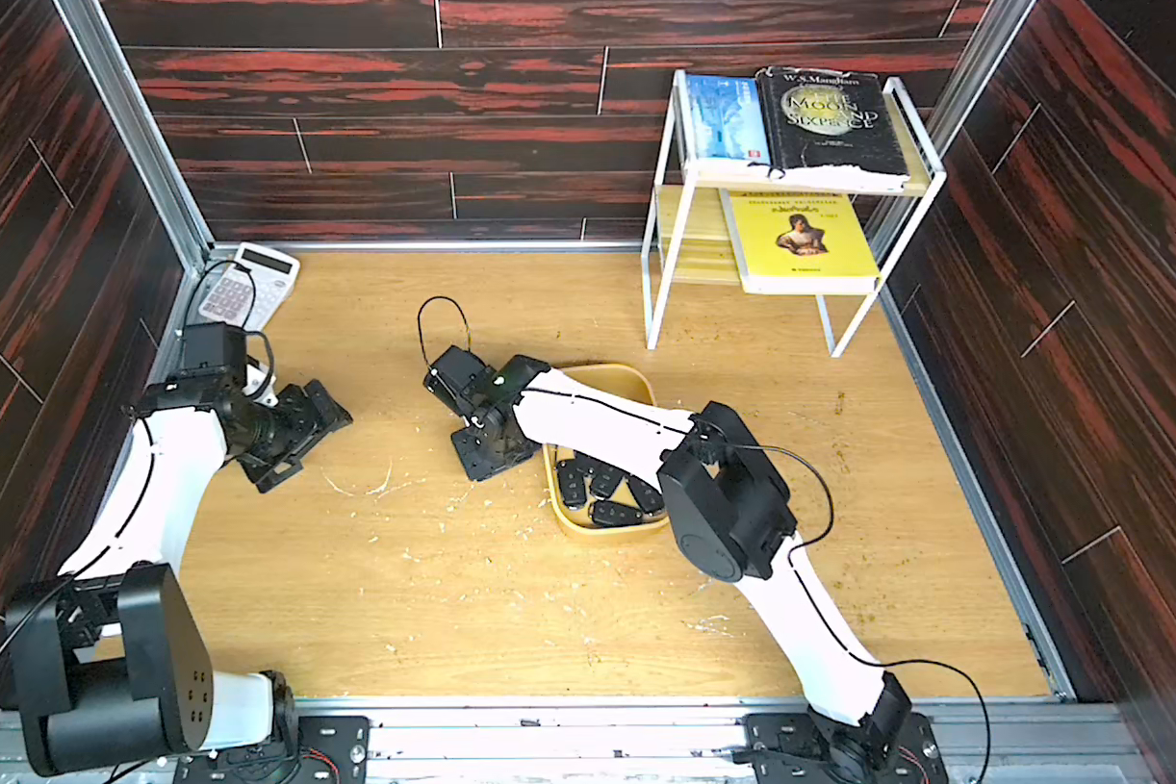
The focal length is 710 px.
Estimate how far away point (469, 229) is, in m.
1.247
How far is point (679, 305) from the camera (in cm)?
114.9
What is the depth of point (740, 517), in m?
0.601
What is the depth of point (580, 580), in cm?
87.5
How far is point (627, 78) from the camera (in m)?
0.991
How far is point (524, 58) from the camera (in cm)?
96.4
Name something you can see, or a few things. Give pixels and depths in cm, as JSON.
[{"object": "yellow paperback book", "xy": [783, 241], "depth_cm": 97.2}, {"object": "black hardcover book", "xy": [811, 117], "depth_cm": 89.0}, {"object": "white wire shelf rack", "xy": [805, 187], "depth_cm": 83.4}, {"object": "blue white book", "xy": [726, 124], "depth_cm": 89.1}]
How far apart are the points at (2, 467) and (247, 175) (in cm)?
55.5
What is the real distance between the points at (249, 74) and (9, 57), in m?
0.287
